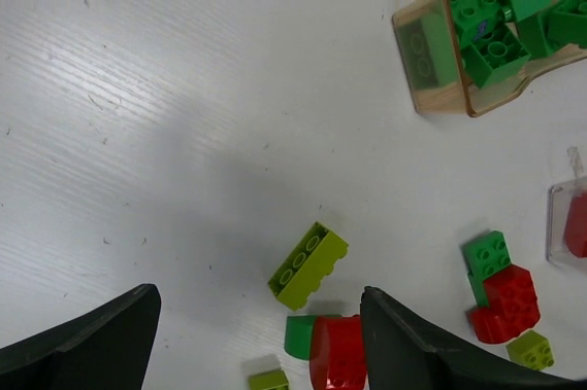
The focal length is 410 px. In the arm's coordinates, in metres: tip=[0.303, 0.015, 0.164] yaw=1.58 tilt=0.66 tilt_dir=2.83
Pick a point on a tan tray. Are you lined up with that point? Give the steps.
Tan tray: pixel (423, 57)
Where the gripper would land if lowered vertically: (211, 219)
Error right in the picture ~ 0.141 m
Error up in the picture ~ 0.112 m
Picture right, in the arm's axes = (cos(yaw), sin(yaw)) = (cos(1.58), sin(1.58)) = (-0.009, 1.000)
Picture up, in the arm's axes = (-sin(yaw), cos(yaw)) = (-1.000, -0.009)
Move = error right * picture right + error up * picture up = 0.141 * (-0.009, 1.000) + 0.112 * (-1.000, -0.009) = (-0.113, 0.140) m
New position = tip + move = (0.303, 0.015) + (-0.113, 0.140) = (0.190, 0.155) m
Distance to move = sqrt((-0.113)**2 + 0.140**2) = 0.180 m
Lined up (within 0.02 m)? 0.180 >= 0.02, so no
